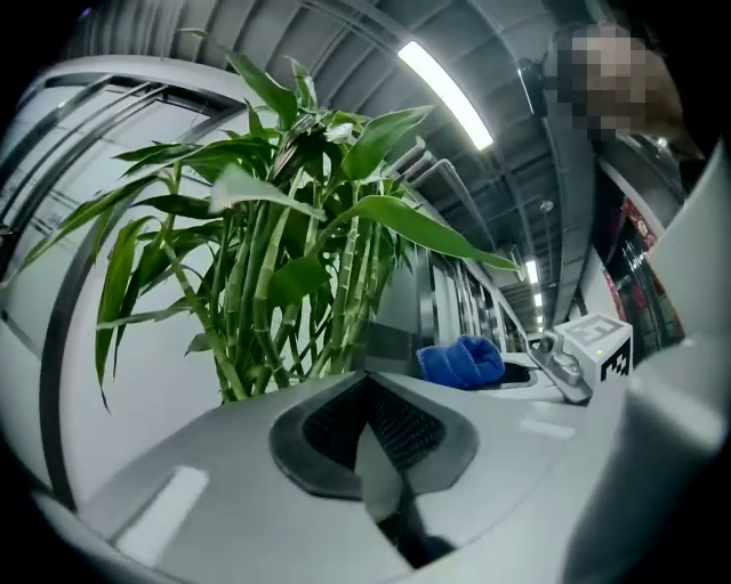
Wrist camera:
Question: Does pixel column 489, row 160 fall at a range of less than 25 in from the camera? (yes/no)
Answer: No

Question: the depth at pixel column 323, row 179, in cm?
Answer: I'd estimate 27.4 cm.

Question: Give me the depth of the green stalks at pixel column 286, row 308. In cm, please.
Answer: The camera is 19.8 cm from the green stalks at pixel column 286, row 308.

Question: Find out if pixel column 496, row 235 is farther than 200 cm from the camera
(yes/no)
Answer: Yes

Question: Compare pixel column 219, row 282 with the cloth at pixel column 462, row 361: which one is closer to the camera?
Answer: Closer: the cloth at pixel column 462, row 361

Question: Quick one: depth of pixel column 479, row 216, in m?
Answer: Its depth is about 1.931 m.

